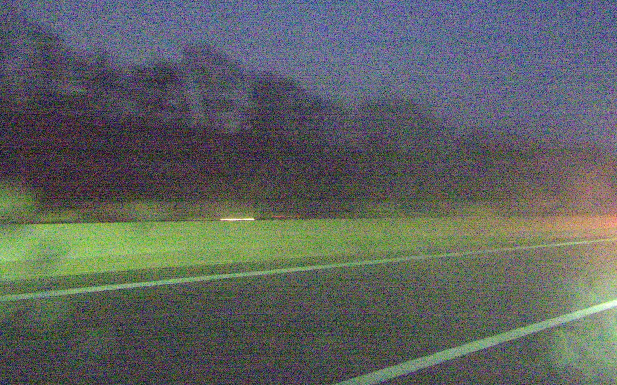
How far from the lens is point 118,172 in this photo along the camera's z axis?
31.1 meters

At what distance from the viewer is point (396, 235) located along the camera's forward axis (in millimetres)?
10294

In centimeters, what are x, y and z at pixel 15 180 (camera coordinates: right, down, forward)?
(-2420, -97, 2791)

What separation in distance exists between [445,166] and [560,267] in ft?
209

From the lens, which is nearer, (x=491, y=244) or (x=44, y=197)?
(x=491, y=244)

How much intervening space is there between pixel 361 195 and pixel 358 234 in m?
34.0

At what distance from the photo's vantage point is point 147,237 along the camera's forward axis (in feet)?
22.5

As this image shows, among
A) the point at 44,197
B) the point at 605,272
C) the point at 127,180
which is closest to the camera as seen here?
the point at 605,272

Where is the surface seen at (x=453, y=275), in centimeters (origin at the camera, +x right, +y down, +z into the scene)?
(283, 156, 669)

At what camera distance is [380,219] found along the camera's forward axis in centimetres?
1005

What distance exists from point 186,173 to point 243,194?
20.0 ft

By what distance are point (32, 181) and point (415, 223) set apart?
104ft

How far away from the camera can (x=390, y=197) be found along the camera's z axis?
4508 cm

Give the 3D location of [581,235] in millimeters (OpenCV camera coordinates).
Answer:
(10848, 1632, 13677)

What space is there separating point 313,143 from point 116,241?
4663 centimetres

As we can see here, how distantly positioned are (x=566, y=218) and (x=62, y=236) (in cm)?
1896

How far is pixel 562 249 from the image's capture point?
10.3 meters

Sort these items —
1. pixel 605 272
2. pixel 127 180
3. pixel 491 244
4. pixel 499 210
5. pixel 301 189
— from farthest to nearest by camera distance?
pixel 301 189
pixel 127 180
pixel 499 210
pixel 491 244
pixel 605 272

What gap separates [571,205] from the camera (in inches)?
694

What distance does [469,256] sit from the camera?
874 cm

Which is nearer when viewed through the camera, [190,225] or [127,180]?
[190,225]

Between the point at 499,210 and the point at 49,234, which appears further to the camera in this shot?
the point at 499,210

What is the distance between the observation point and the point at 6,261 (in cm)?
570
